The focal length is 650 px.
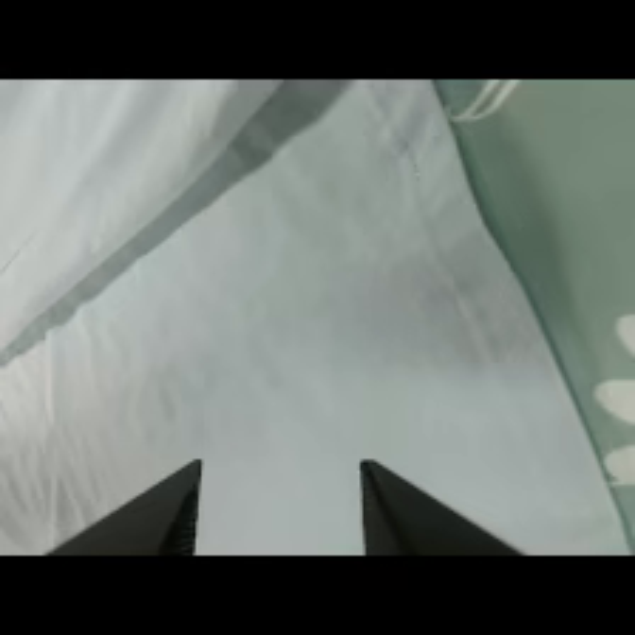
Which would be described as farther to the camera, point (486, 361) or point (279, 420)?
point (279, 420)

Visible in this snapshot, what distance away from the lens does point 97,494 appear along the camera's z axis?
0.440 metres

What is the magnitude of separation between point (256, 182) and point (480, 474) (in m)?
0.136

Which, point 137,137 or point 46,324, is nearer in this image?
point 137,137

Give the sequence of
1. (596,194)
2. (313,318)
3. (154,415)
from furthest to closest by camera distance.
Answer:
(154,415)
(313,318)
(596,194)

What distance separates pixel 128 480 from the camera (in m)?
0.402

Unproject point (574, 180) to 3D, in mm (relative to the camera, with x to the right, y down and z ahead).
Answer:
(80, -46, 175)

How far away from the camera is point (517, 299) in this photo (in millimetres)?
196

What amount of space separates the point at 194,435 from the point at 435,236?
17.8 cm

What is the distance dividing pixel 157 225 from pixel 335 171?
10.9cm

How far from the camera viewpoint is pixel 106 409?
39.3cm

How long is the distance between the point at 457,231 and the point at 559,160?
0.118ft

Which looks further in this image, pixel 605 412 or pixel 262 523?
pixel 262 523

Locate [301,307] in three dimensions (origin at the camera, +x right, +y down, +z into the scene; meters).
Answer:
(0.010, -0.018, 0.257)

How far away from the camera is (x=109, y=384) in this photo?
381 millimetres

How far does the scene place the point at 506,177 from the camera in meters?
0.187

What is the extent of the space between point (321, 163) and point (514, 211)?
2.81 inches

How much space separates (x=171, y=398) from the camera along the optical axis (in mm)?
341

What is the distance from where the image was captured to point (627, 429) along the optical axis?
18.5 cm

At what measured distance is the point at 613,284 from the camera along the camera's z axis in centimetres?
17.6

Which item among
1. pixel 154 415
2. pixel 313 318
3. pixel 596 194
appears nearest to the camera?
pixel 596 194

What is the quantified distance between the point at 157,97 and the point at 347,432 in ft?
0.532

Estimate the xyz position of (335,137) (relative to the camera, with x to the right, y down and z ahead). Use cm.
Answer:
(2.1, -7.4, 22.2)
